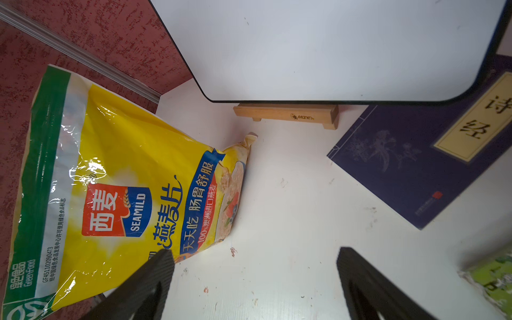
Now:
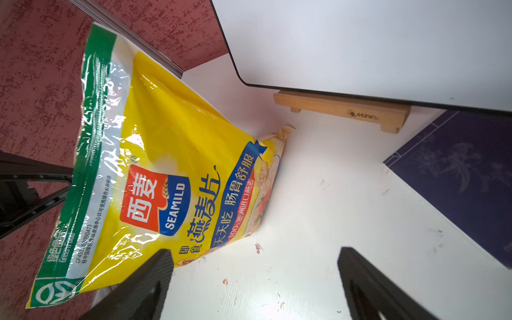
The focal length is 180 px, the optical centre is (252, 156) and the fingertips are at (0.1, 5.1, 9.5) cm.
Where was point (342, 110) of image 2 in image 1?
[286, 115]
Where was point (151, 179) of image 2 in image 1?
[111, 192]
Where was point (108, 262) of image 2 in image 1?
[78, 274]
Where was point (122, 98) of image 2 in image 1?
[77, 124]
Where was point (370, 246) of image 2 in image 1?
[323, 231]
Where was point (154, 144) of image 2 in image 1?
[112, 160]
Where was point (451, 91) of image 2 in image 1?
[358, 90]
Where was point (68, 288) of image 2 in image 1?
[39, 306]
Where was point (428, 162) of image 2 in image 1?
[359, 150]
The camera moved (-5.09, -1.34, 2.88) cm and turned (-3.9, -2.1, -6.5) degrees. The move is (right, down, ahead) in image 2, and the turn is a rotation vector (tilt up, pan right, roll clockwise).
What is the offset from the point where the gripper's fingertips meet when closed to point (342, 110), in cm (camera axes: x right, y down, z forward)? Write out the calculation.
Same point in image 1: (286, 115)
Lens distortion: small
With the camera's turn undone = (286, 115) rotated by (3.9, 2.1, 6.5) degrees = (299, 106)
Shift in x = 299 - 342 = -43 px
Pixels from centre = 299 - 252 = 47 px
Depth = (focal length * move right - pixels from centre * move ahead) / shift = (180 * (-5.09) - 47 * 2.88) / (-43) = (-916.2 - 135.36) / (-43) = -1051.56 / (-43) = 24.5 cm
Right of the camera ≈ 12.1 cm
Down from the camera ≈ -5.8 cm
Offset = (right, down, depth) - fingertips = (12.1, -5.8, 24.5) - (0.1, 5.1, 9.5) = (12.0, -10.9, 15.0) cm
If I closed now, would that point be between the fingertips? no
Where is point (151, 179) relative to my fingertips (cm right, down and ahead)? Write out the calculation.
Same point in image 1: (111, 192)
Lens distortion: small
With the camera's turn undone = (111, 192) rotated by (3.9, 2.1, 6.5) degrees = (120, 163)
Shift in x = 120 - 151 = -31 px
Pixels from centre = 120 - 252 = -132 px
Depth = (focal length * move right - pixels from centre * move ahead) / shift = (180 * (-5.09) - (-132) * 2.88) / (-31) = (-916.2 - (-380.16)) / (-31) = -536.04 / (-31) = 17.3 cm
Right of the camera = (x - centre x) * depth / focal length = (151 - 252) * 17.3 / 180 = -9.7 cm
Down from the camera = (y - centre y) * depth / focal length = (179 - 156) * 17.3 / 180 = 2.2 cm
Offset = (right, down, depth) - fingertips = (-9.7, 2.2, 17.3) - (0.1, 5.1, 9.5) = (-9.8, -2.9, 7.8) cm
If I closed now, would that point be between the fingertips? no
